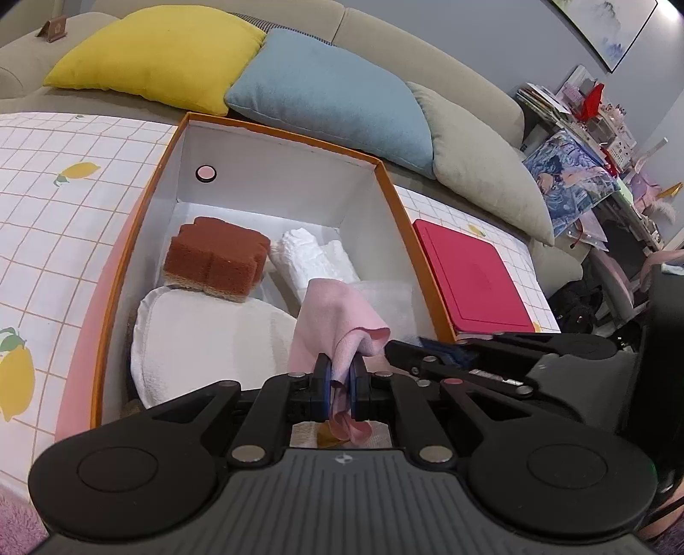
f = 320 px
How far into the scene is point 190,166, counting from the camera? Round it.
29 cm
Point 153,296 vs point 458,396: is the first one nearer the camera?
No
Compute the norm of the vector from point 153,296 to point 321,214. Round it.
24 cm
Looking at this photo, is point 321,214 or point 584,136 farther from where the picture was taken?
Point 584,136
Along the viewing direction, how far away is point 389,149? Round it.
56 cm
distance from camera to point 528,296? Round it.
55 cm
